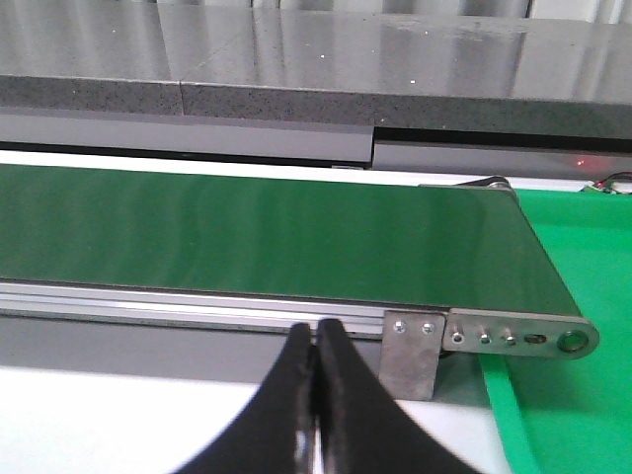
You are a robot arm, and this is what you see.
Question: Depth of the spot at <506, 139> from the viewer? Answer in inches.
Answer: 22.6

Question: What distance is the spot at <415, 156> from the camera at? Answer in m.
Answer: 0.586

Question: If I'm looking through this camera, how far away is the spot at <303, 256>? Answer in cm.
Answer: 31.0

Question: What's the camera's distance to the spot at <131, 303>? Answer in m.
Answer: 0.286

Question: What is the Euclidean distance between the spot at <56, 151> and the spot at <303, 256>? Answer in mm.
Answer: 444

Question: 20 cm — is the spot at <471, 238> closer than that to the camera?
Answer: no

